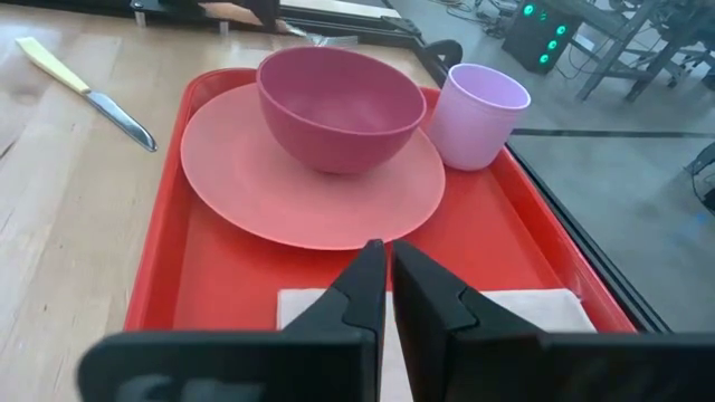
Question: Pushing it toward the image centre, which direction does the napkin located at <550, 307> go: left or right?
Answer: left

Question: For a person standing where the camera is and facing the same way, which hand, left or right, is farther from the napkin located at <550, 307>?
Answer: left

